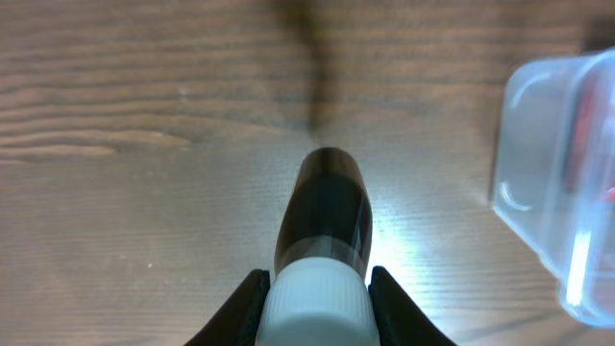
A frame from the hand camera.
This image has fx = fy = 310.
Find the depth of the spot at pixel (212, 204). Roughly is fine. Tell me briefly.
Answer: 25 centimetres, roughly.
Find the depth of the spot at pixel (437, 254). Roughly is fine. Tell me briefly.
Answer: 25 centimetres, roughly.
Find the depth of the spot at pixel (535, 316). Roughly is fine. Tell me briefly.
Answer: 27 centimetres, roughly.
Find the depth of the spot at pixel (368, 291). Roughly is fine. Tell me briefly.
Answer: 9 centimetres, roughly.
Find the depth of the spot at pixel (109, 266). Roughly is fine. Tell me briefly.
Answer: 27 centimetres, roughly.
